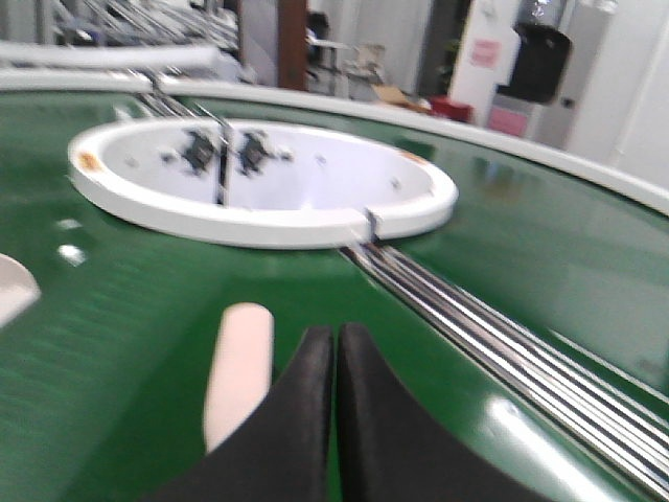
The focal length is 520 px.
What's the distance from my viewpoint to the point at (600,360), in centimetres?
54.0 cm
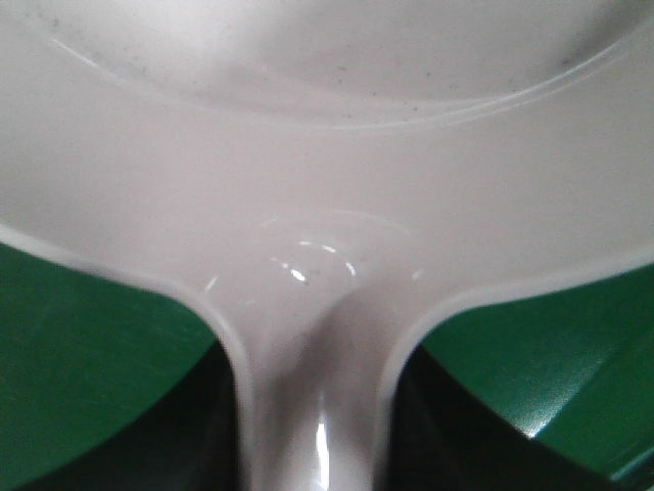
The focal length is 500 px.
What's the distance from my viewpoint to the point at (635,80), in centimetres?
11.1 cm
